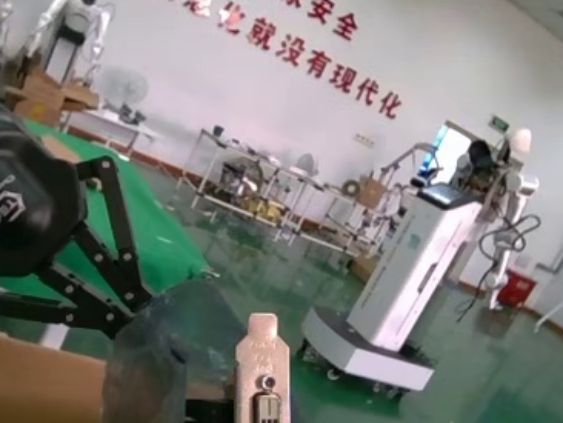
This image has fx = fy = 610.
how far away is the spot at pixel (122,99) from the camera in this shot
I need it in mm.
6129 mm

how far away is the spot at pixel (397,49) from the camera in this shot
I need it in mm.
6982 mm

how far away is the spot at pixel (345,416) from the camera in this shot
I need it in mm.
2982 mm

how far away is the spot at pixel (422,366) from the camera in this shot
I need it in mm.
3425 mm

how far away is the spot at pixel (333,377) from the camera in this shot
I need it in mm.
3354 mm

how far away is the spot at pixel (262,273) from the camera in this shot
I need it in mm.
4878 mm

